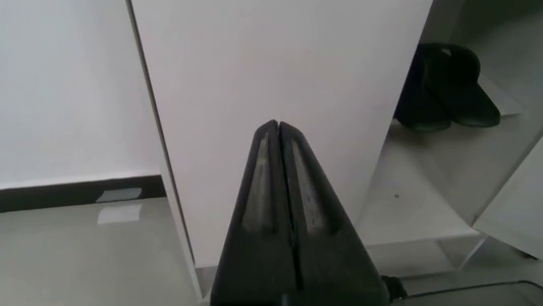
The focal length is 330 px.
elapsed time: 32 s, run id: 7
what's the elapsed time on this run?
32 s
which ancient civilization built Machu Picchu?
The Inca built Machu Picchu.
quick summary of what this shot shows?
A black two-finger gripper points at a white panel, with dark footwear on a white shelf at the right and a pale floor at the left.
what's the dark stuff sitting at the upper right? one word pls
Footwear
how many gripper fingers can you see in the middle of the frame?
There are two gripper fingers.
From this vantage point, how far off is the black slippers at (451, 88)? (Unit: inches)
20.9 in.
